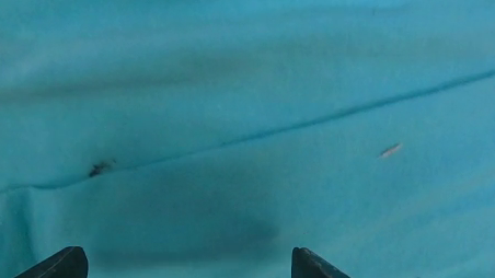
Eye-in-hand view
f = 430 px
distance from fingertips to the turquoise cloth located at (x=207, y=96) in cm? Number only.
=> 5.7
